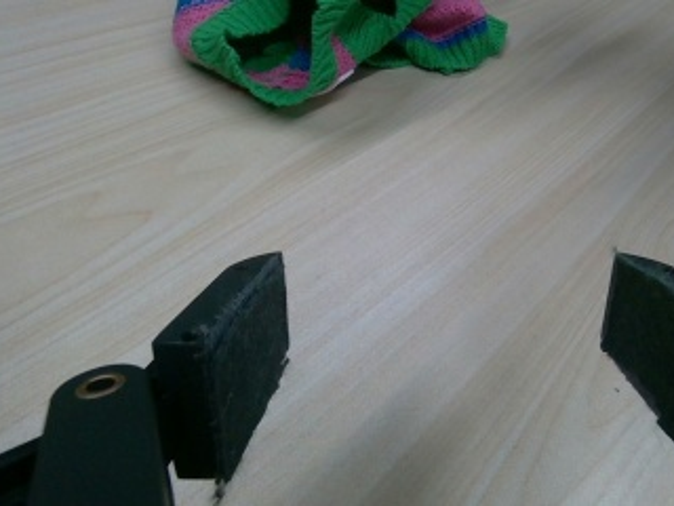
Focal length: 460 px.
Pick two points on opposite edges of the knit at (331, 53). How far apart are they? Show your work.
Real size ≈ 17.8 cm
Edges: (182, 53), (498, 53)
Size in the image = 498 - 182 = 316 px
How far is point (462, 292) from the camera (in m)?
0.17
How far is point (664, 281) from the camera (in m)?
0.08
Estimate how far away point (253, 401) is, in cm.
7.8
